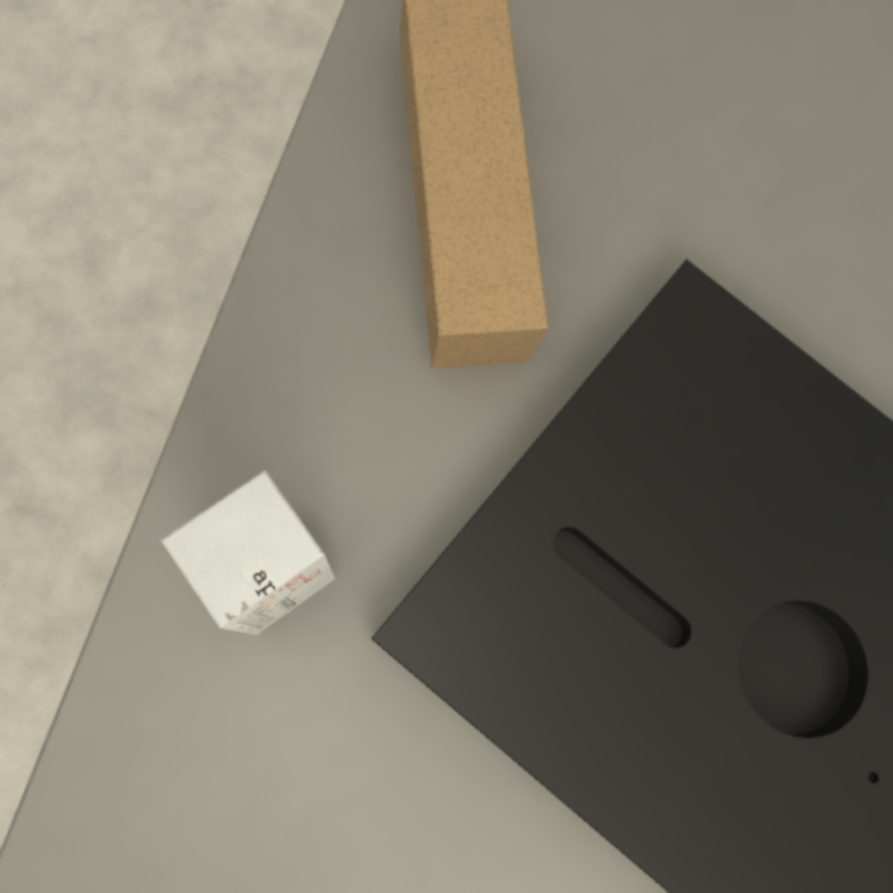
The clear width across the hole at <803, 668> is 5 cm.
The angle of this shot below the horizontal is 77°.
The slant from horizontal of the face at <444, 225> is 0°.
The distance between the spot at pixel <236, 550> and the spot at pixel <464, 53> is 23 cm.
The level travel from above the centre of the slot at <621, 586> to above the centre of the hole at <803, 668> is 8 cm.
